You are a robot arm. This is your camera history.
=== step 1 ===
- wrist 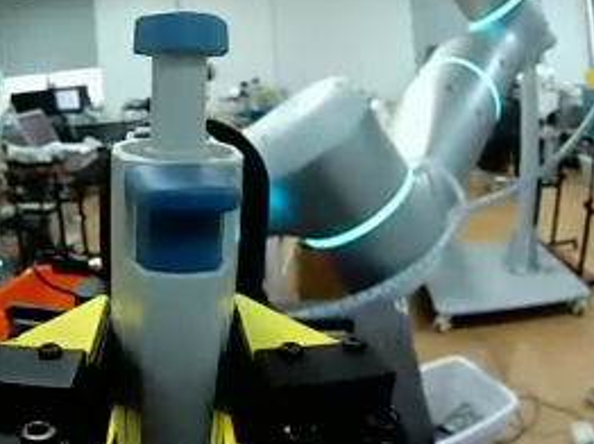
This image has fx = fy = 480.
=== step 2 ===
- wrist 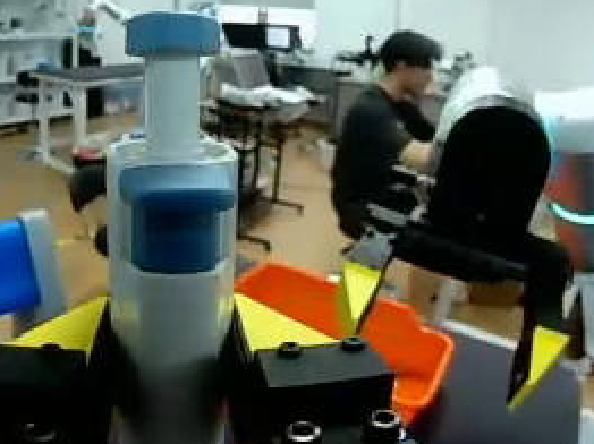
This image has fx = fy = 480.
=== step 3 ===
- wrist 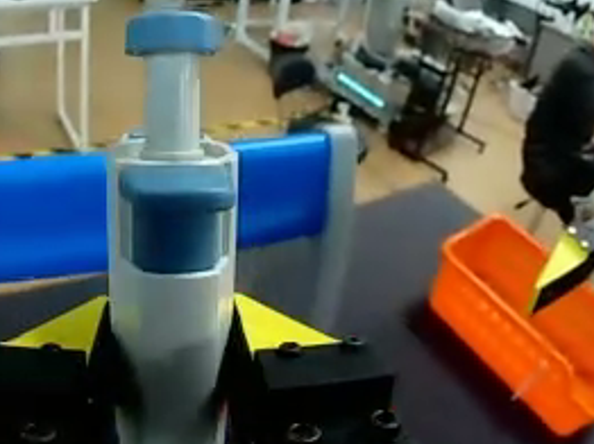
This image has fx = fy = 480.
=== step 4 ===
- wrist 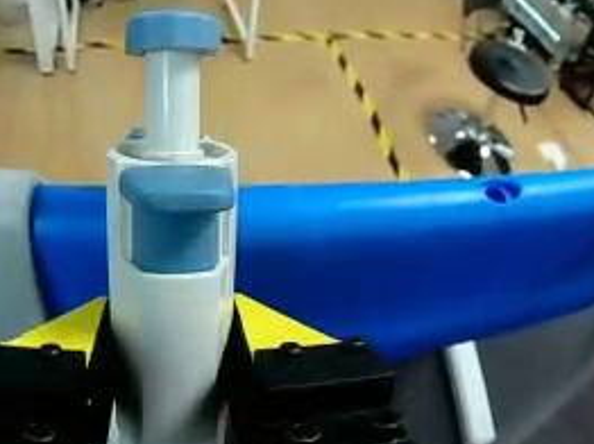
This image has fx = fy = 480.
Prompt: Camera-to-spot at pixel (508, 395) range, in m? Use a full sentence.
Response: In camera coordinates, the spot at pixel (508, 395) has a depth of 0.38 meters.

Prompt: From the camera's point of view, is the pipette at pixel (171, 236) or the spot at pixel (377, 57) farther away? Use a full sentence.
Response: Ranking the spot at pixel (377, 57) and the pipette at pixel (171, 236) by depth, the farther comes out as the spot at pixel (377, 57).

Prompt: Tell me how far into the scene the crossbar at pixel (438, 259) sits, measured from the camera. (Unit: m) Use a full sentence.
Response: In this image, the depth of the crossbar at pixel (438, 259) is roughly 0.14 meters.

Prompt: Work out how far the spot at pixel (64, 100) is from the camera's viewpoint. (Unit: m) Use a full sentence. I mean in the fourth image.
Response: The spot at pixel (64, 100) has a depth from the camera of 1.54 meters.

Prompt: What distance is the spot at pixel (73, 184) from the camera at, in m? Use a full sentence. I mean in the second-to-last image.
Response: The estimated depth of the spot at pixel (73, 184) from the camera is 0.23 meters.

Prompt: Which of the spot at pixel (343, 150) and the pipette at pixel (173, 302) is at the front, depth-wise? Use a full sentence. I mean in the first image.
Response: Between the spot at pixel (343, 150) and the pipette at pixel (173, 302), the one that comes first in depth is the pipette at pixel (173, 302).

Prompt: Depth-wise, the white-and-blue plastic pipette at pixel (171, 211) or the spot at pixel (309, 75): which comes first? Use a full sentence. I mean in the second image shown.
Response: For the white-and-blue plastic pipette at pixel (171, 211) versus the spot at pixel (309, 75), closer to the camera is the white-and-blue plastic pipette at pixel (171, 211).

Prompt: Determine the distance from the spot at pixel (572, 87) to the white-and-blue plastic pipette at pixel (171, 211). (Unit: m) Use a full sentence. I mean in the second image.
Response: The Euclidean distance from the spot at pixel (572, 87) to the white-and-blue plastic pipette at pixel (171, 211) measures 5.39 meters.

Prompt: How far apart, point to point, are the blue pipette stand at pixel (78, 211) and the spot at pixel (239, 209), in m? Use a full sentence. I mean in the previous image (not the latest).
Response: Taking depth into account, the blue pipette stand at pixel (78, 211) and the spot at pixel (239, 209) are 0.10 meters apart.

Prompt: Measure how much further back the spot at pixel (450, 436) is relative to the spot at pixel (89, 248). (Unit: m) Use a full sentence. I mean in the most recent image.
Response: The spot at pixel (450, 436) is more remote from the camera than the spot at pixel (89, 248) by 0.24 meters.

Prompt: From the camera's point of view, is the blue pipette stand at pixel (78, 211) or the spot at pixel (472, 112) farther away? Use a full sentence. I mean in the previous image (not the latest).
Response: Of the pair the spot at pixel (472, 112) and the blue pipette stand at pixel (78, 211), the one farther out is the spot at pixel (472, 112).

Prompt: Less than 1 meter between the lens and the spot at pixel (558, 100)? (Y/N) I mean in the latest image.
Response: N

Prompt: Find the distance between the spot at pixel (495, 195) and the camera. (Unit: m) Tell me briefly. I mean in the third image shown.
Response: The depth of the spot at pixel (495, 195) is 2.45 meters.

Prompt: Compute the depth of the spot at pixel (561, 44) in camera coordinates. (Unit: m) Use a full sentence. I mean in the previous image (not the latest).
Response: The picture puts the spot at pixel (561, 44) at a depth of 3.25 meters.

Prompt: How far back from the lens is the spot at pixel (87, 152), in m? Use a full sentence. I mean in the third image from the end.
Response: The camera's distance to the spot at pixel (87, 152) comes out to 2.87 meters.

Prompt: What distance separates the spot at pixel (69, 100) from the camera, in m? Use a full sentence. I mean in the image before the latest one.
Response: In camera coordinates, the spot at pixel (69, 100) has a depth of 2.32 meters.

